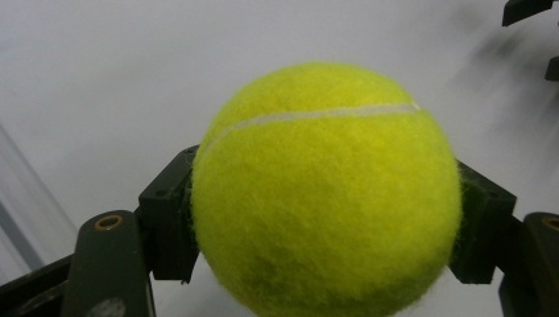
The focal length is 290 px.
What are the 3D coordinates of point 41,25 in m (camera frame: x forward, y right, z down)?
(0.205, -0.172, -0.096)

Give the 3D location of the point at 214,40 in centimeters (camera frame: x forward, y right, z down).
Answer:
(23.3, -5.3, -9.6)

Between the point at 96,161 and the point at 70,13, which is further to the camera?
the point at 70,13

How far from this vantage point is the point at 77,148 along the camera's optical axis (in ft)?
0.590

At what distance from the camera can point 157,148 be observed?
7.49 inches

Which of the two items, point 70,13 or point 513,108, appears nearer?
point 70,13

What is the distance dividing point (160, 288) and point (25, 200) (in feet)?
0.308

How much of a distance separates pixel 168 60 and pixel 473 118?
0.896 ft

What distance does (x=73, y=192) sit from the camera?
17.1cm

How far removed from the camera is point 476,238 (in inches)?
2.91

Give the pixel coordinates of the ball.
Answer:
(326,192)

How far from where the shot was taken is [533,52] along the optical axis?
1.050 feet

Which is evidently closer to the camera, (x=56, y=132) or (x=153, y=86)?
(x=56, y=132)

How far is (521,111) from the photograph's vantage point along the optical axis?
283 mm

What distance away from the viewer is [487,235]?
0.242ft

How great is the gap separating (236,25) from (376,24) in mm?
140

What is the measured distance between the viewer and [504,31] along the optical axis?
0.324 m

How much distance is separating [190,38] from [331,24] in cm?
13.0
